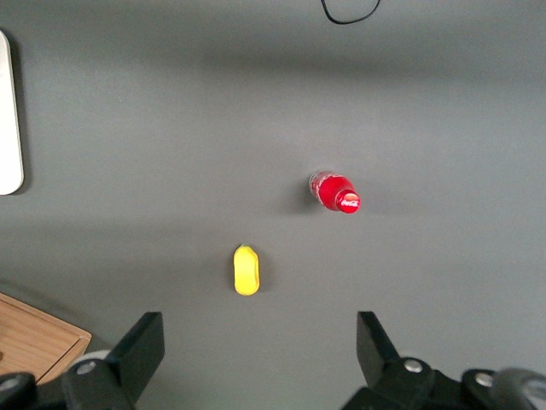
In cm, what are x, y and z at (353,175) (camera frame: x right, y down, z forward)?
(13.4, -4.8, 60.3)

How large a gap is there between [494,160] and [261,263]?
0.455 m

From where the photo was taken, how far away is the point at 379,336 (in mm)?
121

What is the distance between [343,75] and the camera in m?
0.567

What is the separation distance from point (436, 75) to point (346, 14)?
181mm

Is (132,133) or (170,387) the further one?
(170,387)

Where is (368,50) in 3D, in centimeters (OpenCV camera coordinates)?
(14.8, -25.0, 56.1)

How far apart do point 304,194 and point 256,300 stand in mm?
217

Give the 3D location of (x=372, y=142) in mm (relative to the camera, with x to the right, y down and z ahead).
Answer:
(163, -105, 588)

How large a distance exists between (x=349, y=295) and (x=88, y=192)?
500 millimetres

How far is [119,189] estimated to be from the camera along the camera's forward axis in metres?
0.578

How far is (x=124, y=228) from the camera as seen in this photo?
59.1 cm

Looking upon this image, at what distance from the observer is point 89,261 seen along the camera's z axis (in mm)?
601

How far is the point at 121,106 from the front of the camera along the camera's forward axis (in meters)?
0.555

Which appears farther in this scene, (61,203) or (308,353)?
(308,353)

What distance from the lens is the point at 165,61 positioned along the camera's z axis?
54.5cm

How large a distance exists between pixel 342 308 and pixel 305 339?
0.093m

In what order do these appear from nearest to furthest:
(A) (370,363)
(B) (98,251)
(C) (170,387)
(A) (370,363) → (B) (98,251) → (C) (170,387)

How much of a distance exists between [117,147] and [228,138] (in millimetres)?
184

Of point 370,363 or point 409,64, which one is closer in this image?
point 370,363

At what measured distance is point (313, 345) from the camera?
2.154 ft

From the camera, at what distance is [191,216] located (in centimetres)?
59.3

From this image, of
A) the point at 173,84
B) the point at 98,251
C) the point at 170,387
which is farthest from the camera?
the point at 170,387
